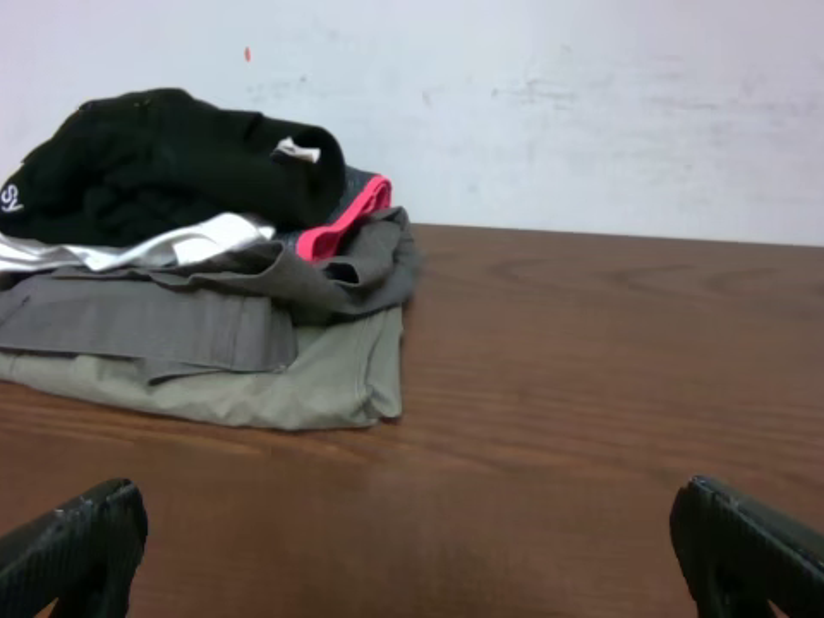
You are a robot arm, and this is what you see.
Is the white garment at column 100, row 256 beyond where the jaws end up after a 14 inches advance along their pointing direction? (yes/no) no
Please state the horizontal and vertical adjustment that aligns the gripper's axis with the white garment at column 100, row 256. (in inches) left: 7.9 / down: 2.1
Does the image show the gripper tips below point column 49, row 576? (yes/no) no
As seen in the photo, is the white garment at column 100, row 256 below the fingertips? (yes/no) no
